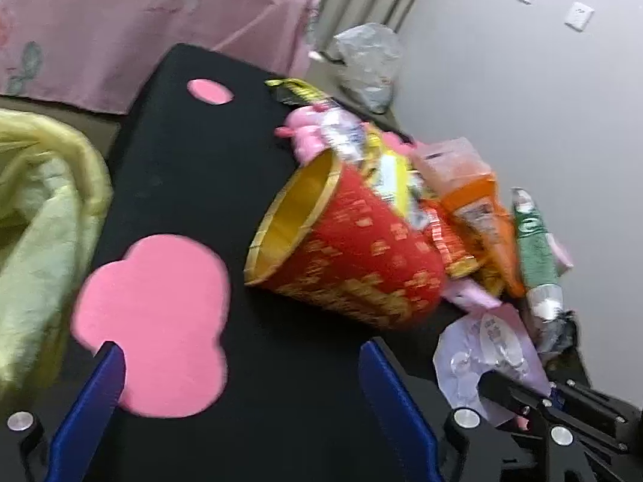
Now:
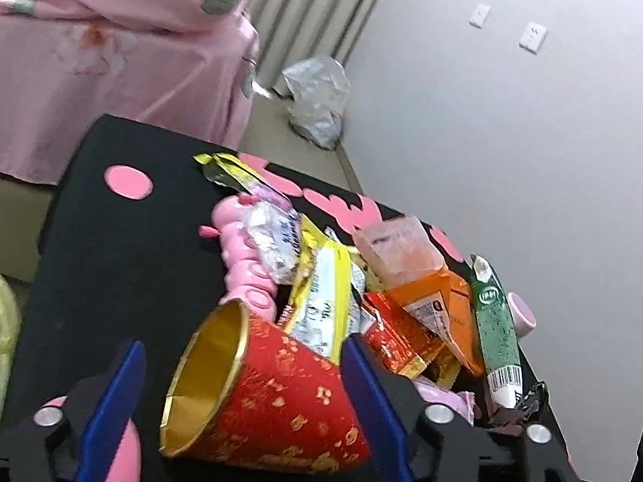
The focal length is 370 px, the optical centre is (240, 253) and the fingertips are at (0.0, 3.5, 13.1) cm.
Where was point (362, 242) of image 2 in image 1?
[417, 159]
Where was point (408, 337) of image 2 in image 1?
[459, 237]
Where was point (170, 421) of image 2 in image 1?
[264, 241]
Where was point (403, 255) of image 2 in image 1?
[454, 167]
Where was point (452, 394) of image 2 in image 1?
[498, 302]
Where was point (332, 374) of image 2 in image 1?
[405, 225]
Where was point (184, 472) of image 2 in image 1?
[265, 309]
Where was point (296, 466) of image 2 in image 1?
[371, 304]
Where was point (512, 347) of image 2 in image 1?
[550, 270]
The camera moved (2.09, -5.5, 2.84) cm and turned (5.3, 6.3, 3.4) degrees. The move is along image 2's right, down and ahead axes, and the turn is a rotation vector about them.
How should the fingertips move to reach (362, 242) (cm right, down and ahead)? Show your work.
Same point in image 1: (417, 159)
Lens distortion: too large to triangulate
Depth ≈ 28.5 cm
Right of the camera ≈ 9.8 cm
Down from the camera ≈ -0.9 cm
Offset = (right, down, depth) - fingertips = (9.8, -0.9, 28.5) - (0.0, 3.5, 13.1) = (9.8, -4.4, 15.4) cm
Is that point where the fingertips would close? no
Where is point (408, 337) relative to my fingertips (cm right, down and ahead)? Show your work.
Same point in image 1: (459, 237)
Lens distortion: too large to triangulate
Depth ≈ 24.3 cm
Right of the camera ≈ 12.2 cm
Down from the camera ≈ 6.0 cm
Offset = (right, down, depth) - fingertips = (12.2, 6.0, 24.3) - (0.0, 3.5, 13.1) = (12.2, 2.5, 11.2) cm
Is that point where the fingertips would close? no
